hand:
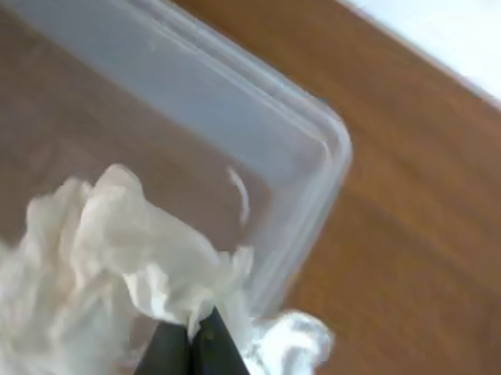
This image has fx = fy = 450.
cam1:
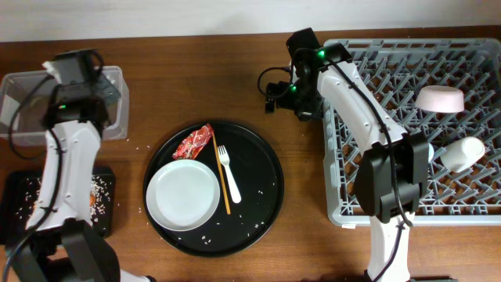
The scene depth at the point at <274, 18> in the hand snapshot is 0.382 meters.
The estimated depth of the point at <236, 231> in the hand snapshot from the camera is 0.312 meters.
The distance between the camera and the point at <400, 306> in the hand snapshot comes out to 0.326 meters.
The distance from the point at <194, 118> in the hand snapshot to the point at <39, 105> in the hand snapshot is 0.116 meters.
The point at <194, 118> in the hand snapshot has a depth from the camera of 0.310 meters.
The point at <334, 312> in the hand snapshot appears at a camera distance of 0.314 meters.
